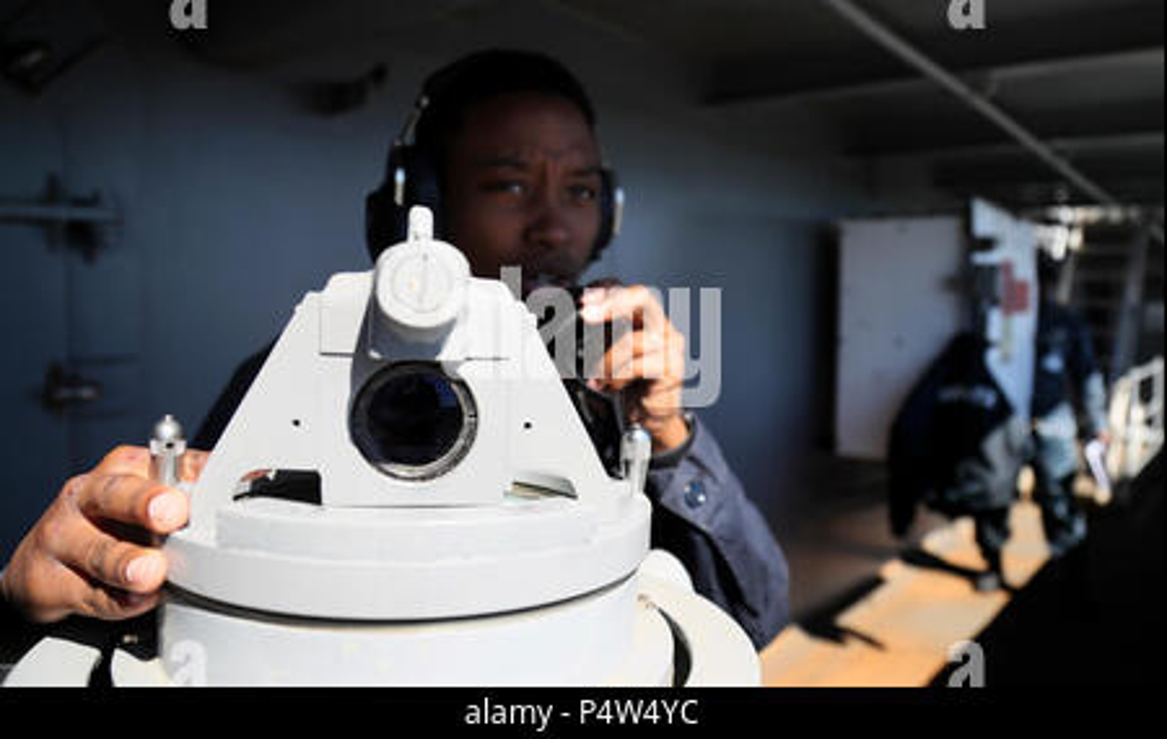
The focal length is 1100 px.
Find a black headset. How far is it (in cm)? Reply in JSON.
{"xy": [426, 182], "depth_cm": 93.8}
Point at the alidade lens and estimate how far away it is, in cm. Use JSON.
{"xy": [413, 421], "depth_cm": 60.3}
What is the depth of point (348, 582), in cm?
52.3
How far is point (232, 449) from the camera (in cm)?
55.3
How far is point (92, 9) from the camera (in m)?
1.25
